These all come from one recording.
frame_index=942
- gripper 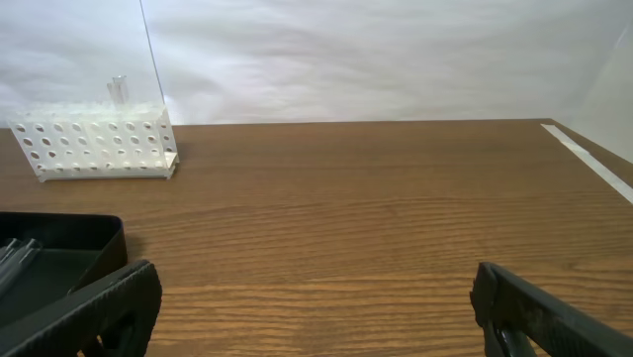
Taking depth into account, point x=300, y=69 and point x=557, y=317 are 564 mm apart.
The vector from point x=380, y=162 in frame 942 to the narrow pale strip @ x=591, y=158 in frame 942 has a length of 352 mm.
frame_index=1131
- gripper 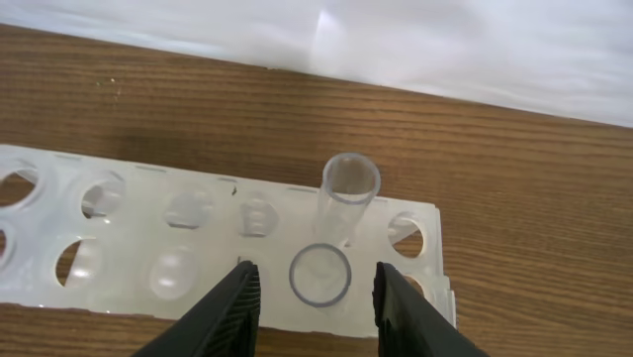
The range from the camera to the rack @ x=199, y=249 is 121 mm.
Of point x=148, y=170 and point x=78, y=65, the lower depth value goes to point x=148, y=170.
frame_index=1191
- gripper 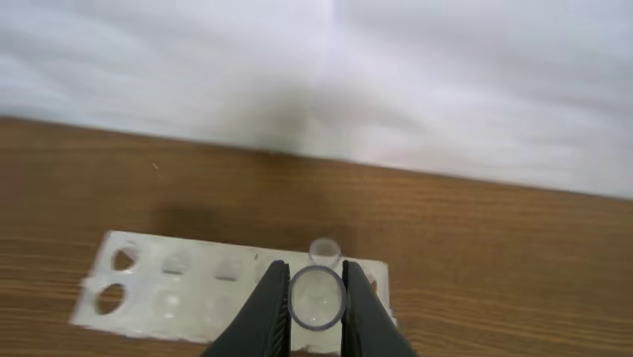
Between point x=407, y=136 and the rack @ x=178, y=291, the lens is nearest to the rack @ x=178, y=291.
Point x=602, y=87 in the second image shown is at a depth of 265 mm.
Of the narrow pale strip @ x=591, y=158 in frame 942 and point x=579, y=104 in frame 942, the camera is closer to the narrow pale strip @ x=591, y=158 in frame 942.
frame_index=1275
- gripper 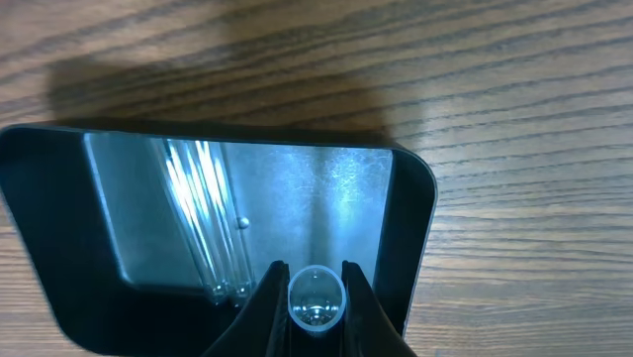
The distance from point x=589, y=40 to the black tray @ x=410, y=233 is 116 mm.
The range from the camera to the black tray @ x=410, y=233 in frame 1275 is 156 mm.
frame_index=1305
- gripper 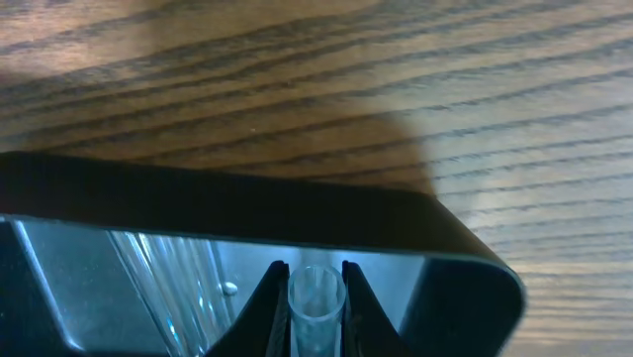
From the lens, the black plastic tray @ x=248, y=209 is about 89 mm away.
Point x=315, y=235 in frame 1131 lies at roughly 127 mm from the camera.
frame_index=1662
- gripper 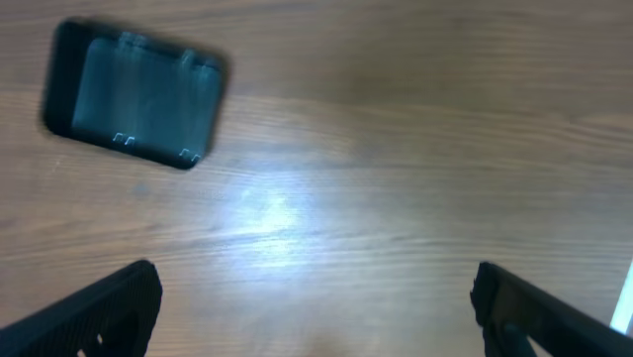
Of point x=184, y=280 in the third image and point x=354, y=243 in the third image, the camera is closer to point x=184, y=280 in the third image.
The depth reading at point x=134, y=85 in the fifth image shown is 102 mm.
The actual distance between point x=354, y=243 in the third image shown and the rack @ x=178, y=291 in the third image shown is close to 174 mm.
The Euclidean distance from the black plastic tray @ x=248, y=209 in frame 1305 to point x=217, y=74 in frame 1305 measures 44 mm.
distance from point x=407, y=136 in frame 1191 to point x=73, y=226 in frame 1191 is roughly 326 mm
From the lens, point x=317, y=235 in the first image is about 365 mm away.
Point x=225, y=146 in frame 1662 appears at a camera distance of 402 mm.
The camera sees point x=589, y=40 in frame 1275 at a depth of 142 mm.
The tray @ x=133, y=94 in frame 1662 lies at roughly 392 mm from the camera.
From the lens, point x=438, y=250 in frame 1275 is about 191 mm away.
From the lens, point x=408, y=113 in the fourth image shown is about 158 mm away.
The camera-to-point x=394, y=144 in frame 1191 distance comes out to 342 mm.
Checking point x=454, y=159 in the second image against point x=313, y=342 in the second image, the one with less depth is point x=313, y=342 in the second image.
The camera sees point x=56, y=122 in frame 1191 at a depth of 344 mm.
